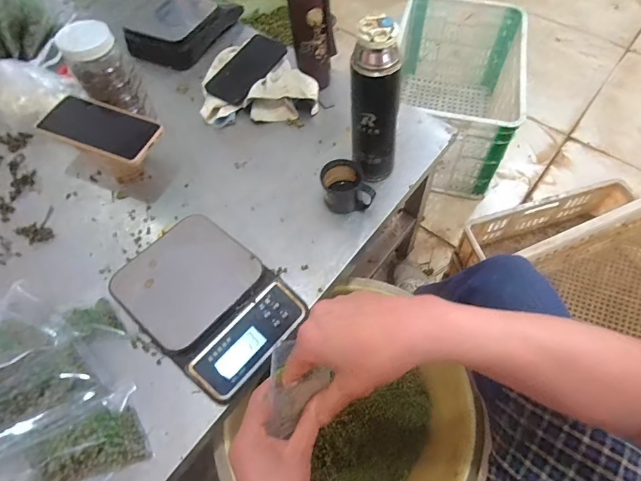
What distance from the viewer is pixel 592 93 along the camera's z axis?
4.508 feet

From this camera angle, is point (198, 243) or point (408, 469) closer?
point (198, 243)

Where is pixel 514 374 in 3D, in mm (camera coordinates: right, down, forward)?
(136, 94, 264)

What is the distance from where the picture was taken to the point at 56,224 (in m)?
0.633

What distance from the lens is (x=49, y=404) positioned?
0.454 metres

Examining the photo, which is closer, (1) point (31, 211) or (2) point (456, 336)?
(2) point (456, 336)

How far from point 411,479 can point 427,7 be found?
132.2cm

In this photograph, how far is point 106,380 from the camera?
49.0 centimetres

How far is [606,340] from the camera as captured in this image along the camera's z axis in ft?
0.873

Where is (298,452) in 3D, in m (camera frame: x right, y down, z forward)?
(-0.019, 0.192, 0.357)

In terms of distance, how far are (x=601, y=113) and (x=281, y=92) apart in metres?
1.286

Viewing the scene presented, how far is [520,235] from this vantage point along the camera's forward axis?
92.0 centimetres

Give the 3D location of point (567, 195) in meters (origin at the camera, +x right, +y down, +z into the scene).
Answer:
(0.569, -0.104, 0.856)

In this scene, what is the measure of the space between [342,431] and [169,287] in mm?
339

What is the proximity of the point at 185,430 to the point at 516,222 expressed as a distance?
80.4 centimetres

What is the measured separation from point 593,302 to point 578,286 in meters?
0.043

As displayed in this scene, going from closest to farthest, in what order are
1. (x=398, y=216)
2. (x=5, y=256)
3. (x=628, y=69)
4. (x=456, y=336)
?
(x=456, y=336) → (x=5, y=256) → (x=398, y=216) → (x=628, y=69)

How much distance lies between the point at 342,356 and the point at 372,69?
13.56 inches

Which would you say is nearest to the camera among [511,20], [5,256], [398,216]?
[5,256]

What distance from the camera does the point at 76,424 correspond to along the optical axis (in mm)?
443

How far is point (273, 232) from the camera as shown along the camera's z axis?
1.950 feet

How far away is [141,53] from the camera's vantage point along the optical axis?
2.749 ft
